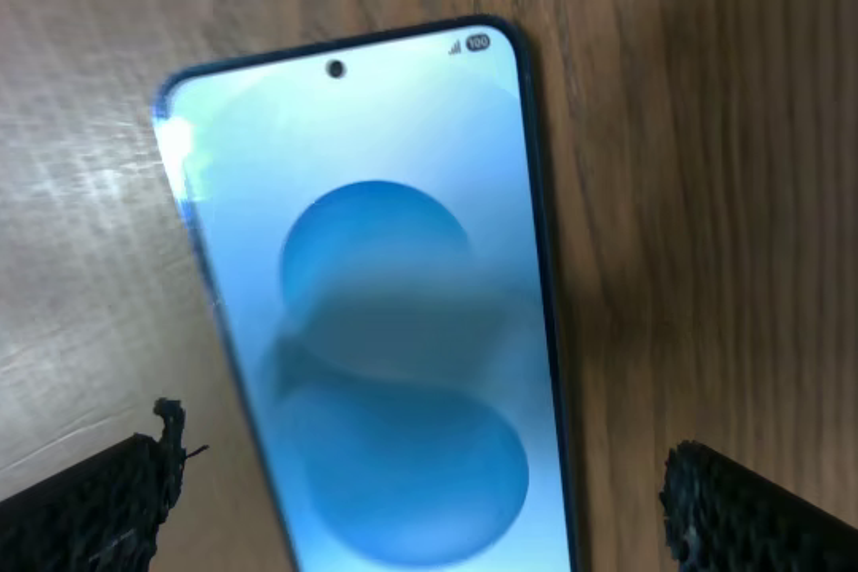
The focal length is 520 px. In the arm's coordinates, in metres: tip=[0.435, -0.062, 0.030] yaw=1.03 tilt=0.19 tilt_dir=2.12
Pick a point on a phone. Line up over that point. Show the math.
Phone: at (383, 302)
Where the gripper would land: (405, 389)
Error right in the picture ≈ -0.005 m
Error up in the picture ≈ 0.022 m
Picture right, in the arm's axes = (cos(yaw), sin(yaw)) = (cos(1.03), sin(1.03)) = (0.515, 0.857)
Picture up, in the arm's axes = (-sin(yaw), cos(yaw)) = (-0.857, 0.515)
Move = error right × picture right + error up × picture up = -0.005 × (0.515, 0.857) + 0.022 × (-0.857, 0.515) = (-0.021, 0.007) m
Target = tip + move = (0.435, -0.062) + (-0.021, 0.007) = (0.414, -0.055) m
Distance to move = √((-0.021)² + 0.007²) = 0.022 m
Lined up to begin with (within 0.02 m)? 0.022 ≥ 0.02, so no
